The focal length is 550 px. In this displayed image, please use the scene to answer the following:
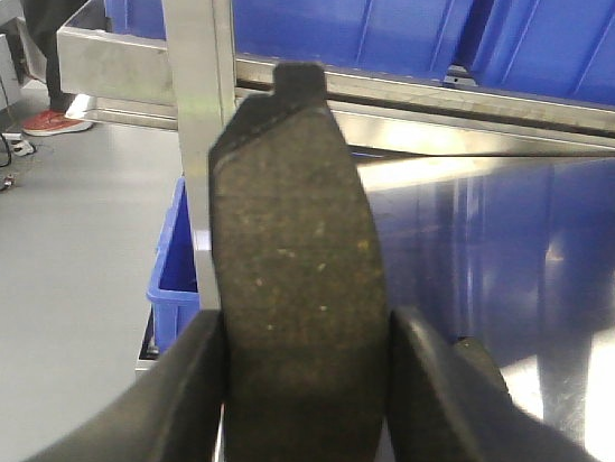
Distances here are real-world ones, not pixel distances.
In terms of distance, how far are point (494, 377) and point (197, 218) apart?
40.3 cm

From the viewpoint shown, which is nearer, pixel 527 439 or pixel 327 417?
pixel 527 439

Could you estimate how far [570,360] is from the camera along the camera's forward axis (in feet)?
1.32

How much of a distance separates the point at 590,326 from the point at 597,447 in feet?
0.36

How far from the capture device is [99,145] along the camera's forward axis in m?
2.28

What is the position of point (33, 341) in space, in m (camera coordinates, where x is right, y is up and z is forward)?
(-0.705, -0.283, 1.448)

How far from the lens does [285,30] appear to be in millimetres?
691

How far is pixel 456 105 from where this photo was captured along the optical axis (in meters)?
0.67

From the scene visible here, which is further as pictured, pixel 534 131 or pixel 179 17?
pixel 534 131

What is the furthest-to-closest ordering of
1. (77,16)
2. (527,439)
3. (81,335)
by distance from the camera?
(81,335) > (77,16) > (527,439)

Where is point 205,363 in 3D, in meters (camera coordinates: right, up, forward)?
(-0.018, -0.023, 0.097)

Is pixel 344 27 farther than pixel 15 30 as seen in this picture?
No

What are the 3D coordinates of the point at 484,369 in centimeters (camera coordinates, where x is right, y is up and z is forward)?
(11.9, -9.3, 37.9)

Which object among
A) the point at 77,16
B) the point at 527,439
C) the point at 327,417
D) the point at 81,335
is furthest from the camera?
the point at 81,335

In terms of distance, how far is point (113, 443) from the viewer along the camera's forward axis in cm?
7.1

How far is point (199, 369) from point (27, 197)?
6.926ft

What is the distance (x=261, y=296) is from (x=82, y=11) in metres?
0.65

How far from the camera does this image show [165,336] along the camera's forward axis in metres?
0.91

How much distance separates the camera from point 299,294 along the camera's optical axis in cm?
10.3

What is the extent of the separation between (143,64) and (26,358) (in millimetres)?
1076

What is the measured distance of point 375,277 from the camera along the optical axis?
105 mm

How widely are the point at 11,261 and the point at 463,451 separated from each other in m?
1.86

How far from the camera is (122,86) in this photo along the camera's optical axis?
0.62m
